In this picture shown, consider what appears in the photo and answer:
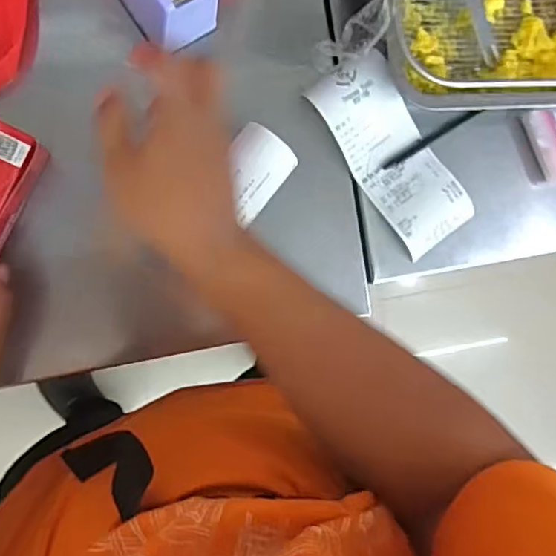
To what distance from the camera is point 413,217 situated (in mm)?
546

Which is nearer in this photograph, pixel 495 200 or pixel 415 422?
pixel 415 422

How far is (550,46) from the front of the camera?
548 mm

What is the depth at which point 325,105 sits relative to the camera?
51.6 centimetres

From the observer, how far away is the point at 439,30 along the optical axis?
548 mm

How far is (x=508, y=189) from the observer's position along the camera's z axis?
0.578 m

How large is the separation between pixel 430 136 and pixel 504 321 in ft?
6.152

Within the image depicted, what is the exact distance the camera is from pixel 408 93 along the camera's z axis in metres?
0.514

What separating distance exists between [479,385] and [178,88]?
6.882 ft

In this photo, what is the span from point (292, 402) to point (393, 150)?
10.93 inches

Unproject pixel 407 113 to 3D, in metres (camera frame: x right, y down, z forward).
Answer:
(0.123, -0.156, 0.544)

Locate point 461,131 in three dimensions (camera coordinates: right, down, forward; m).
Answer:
(0.179, -0.144, 0.560)

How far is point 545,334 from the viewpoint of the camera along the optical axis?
7.193 ft

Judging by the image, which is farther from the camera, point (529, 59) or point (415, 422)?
point (529, 59)

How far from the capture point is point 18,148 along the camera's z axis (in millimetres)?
425

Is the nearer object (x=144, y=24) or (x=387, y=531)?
(x=387, y=531)

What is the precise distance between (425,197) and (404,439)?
265mm

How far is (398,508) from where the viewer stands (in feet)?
1.163

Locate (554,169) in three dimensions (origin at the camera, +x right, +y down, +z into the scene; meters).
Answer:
(0.270, -0.106, 0.564)

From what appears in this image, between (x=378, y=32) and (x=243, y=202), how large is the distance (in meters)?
0.187

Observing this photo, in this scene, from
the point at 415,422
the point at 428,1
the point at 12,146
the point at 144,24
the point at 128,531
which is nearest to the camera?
the point at 128,531

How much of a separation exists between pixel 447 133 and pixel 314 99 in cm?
13.9

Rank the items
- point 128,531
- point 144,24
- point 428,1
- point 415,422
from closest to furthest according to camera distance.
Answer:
point 128,531 → point 415,422 → point 144,24 → point 428,1
